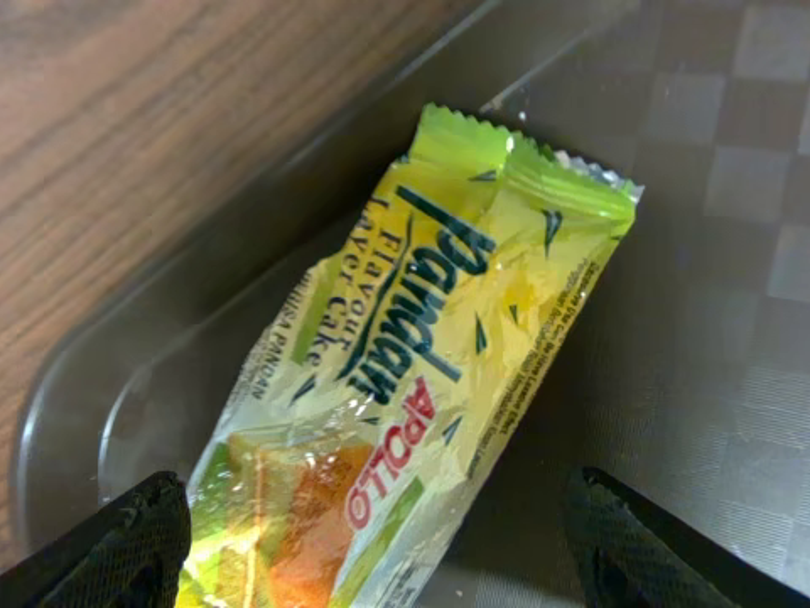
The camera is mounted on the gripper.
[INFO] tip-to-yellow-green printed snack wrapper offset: Right by 0.7 cm, then up by 1.7 cm, then forward by 2.0 cm
